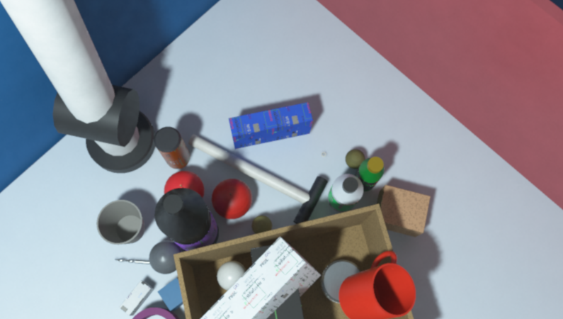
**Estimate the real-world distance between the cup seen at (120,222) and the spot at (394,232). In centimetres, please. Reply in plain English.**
That's roughly 57.5 cm.

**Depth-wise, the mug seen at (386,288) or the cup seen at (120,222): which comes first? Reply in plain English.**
The mug.

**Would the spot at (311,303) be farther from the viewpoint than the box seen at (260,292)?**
yep

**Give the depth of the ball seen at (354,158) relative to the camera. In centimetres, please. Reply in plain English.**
About 115.4 cm.

